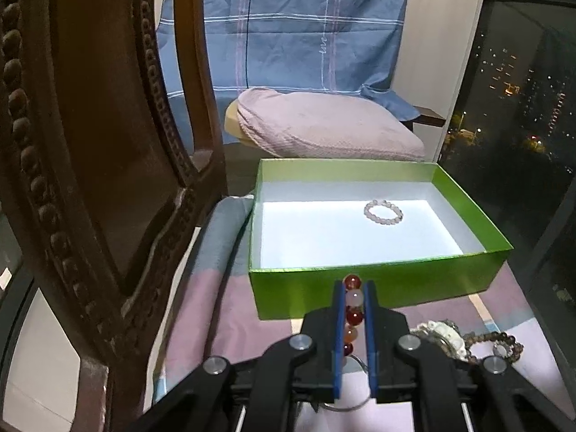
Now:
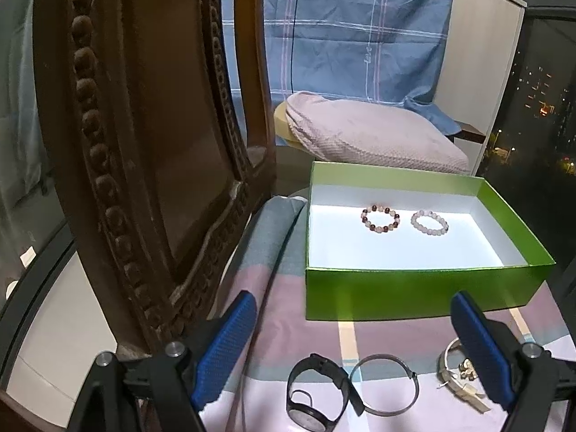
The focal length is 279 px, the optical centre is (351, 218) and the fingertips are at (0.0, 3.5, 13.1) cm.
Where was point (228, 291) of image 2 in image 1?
[182, 297]
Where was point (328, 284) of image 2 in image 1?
[276, 285]
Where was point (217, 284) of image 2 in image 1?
[168, 291]
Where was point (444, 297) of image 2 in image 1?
[401, 287]
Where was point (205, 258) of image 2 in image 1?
[153, 268]
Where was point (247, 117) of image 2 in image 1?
[192, 120]
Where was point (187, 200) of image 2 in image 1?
[129, 214]
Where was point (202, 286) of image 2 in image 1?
[151, 295]
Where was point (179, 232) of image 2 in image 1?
[130, 243]
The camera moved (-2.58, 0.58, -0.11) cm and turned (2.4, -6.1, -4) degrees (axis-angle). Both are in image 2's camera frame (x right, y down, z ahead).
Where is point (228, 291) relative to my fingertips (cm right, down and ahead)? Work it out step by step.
Same point in image 1: (182, 297)
Lens distortion: too large to triangulate
Depth ≈ 22.3 cm
Right of the camera ≈ -10.9 cm
Down from the camera ≈ 6.5 cm
Offset = (right, down, depth) − fingertips = (-10.9, 6.5, 22.3) − (0.0, 3.5, 13.1) = (-10.9, 3.0, 9.2) cm
Between the fingers? no
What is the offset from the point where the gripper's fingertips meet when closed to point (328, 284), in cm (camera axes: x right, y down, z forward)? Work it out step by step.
Same point in image 1: (276, 285)
Lens distortion: too large to triangulate
Depth ≈ 22.3 cm
Right of the camera ≈ -1.9 cm
Down from the camera ≈ 5.5 cm
Offset = (right, down, depth) − fingertips = (-1.9, 5.5, 22.3) − (0.0, 3.5, 13.1) = (-1.9, 2.0, 9.2) cm
Between the fingers? no
